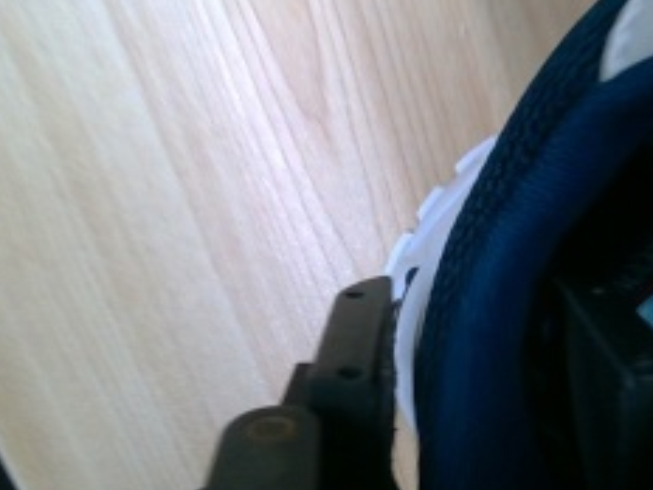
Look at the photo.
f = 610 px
> Let me know the depth of the spot at (108, 21). In centimeters, please. Spell it out.
Sixteen centimetres.
> Guess how far the spot at (485, 60) is from the lens. In centimeters, please. Spell it out.
Fourteen centimetres.
> what depth is the spot at (339, 192) at
In centimeters, please. Spell it out.
Fifteen centimetres.
> What is the depth value of the spot at (60, 66)? In centimeters, please. Spell it out.
Sixteen centimetres.
> For this image, determine the depth of the spot at (105, 249). In centimeters, please. Spell it out.
Seventeen centimetres.
> How far off is the spot at (204, 370) from whoever took this picture? In centimeters, please. Spell it out.
Seventeen centimetres.
> What distance separates the spot at (204, 370) from the spot at (60, 66)? In centimeters, please. Spell it out.
Eight centimetres.
